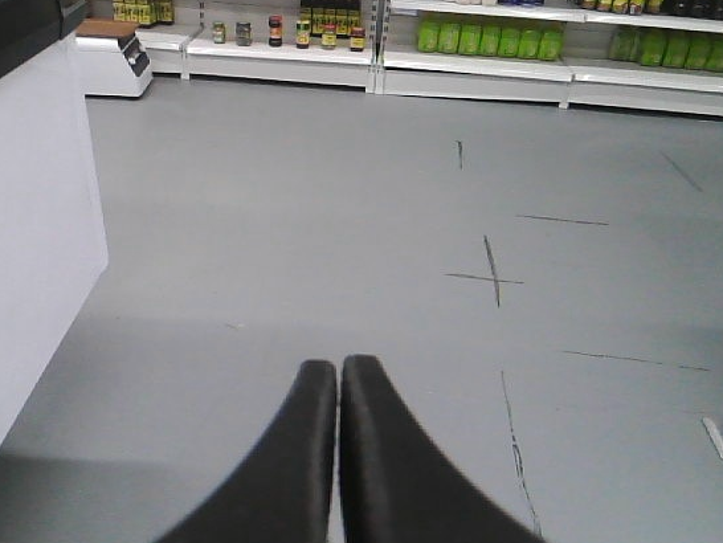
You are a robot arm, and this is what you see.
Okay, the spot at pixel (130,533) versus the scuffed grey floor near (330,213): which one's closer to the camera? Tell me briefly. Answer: The spot at pixel (130,533) is closer.
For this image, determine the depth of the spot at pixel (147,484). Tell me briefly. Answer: Its depth is about 121 cm.
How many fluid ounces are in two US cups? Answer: 16 fluid ounces
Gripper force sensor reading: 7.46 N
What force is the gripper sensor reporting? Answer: 7.46 N
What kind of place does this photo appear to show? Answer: A store with stocked shelves
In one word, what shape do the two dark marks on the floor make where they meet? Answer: Cross
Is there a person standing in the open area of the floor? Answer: No, nobody is there.
